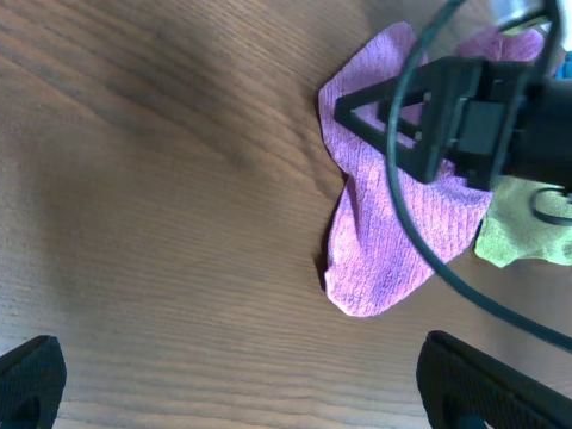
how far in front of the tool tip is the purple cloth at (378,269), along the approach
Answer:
Measured along the approach axis, the fingertips are short of the purple cloth at (378,269) by 19.6 centimeters.
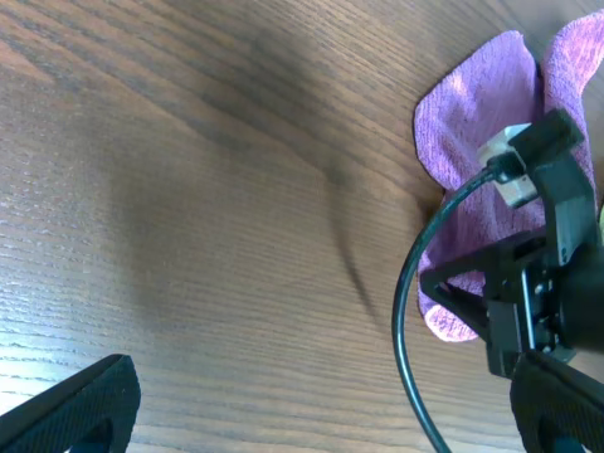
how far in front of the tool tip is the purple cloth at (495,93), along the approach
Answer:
Measured along the approach axis, the fingertips are short of the purple cloth at (495,93) by 30.4 centimeters.
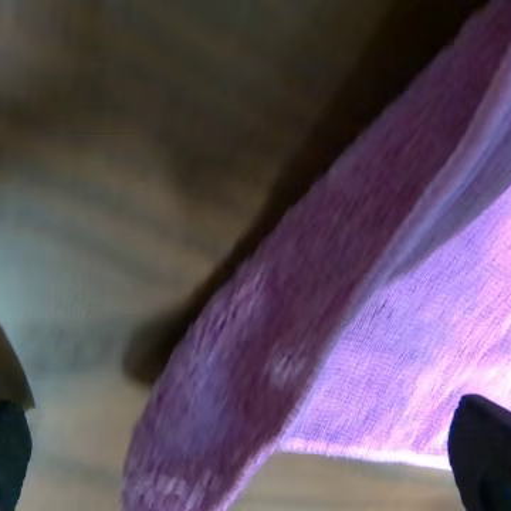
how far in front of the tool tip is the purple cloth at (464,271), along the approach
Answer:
Measured along the approach axis, the fingertips are short of the purple cloth at (464,271) by 5.0 centimeters.
